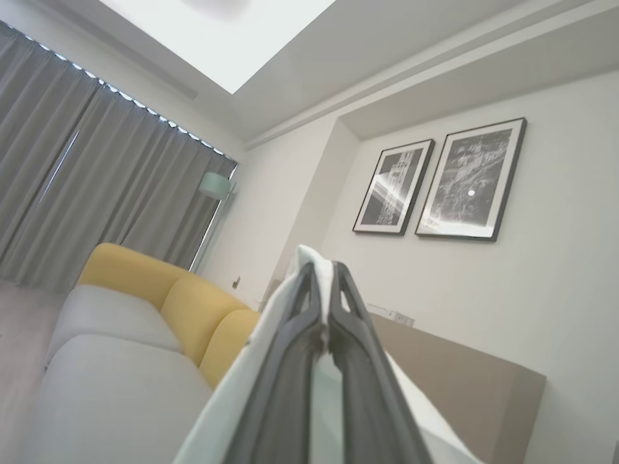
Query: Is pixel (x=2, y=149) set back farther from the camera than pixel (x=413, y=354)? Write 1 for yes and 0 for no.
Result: 1
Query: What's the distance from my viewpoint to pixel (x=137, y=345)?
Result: 4.6 feet.
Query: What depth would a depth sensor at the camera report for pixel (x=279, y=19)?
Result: 6.8 feet.
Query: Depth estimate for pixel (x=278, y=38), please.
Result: 7.3 feet.
